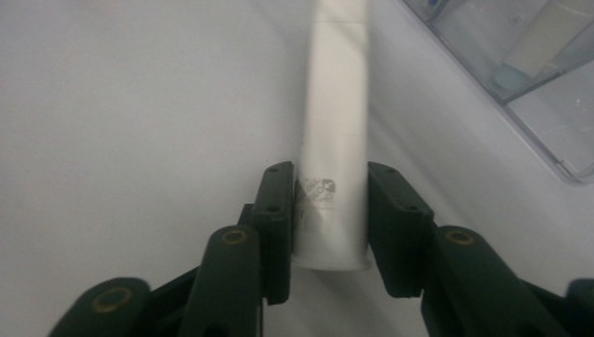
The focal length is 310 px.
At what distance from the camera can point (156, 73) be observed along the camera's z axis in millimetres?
118

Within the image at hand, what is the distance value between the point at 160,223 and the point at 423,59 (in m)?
0.119

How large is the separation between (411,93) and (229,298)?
0.334 feet

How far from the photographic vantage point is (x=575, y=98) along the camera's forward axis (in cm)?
11.8

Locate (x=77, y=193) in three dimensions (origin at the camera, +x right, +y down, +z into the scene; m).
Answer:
(-0.081, 0.009, 0.112)

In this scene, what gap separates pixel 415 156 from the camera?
0.379 ft

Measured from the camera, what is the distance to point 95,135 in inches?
4.52

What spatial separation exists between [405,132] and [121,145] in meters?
0.108

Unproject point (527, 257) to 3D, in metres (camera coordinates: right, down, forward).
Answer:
(0.085, 0.033, 0.111)

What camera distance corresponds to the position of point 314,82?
8.6 centimetres

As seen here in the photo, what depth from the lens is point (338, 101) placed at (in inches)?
3.25

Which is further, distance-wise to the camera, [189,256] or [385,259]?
[189,256]

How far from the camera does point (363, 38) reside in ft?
0.287

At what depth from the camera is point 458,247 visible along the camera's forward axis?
0.201 feet

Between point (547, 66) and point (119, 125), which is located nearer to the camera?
point (547, 66)

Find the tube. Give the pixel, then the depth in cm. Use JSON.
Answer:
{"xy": [334, 160], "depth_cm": 7.9}
